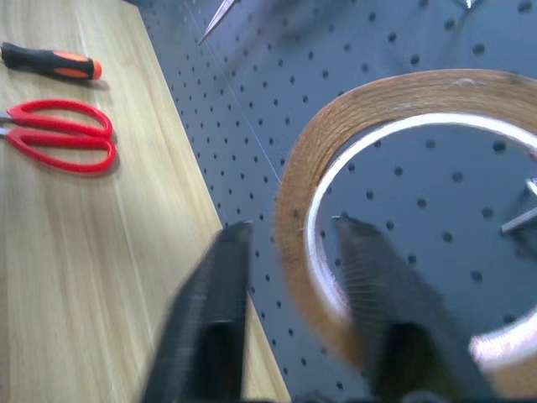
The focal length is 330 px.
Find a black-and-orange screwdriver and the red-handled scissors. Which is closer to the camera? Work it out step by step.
Black-and-orange screwdriver: pixel (50, 60), depth: about 31.6 cm
Red-handled scissors: pixel (59, 134), depth: about 28.4 cm
Depths: 28.4 < 31.6
Answer: red-handled scissors
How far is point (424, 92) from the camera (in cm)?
10.5
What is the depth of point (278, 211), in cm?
11.2
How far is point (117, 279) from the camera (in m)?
0.245
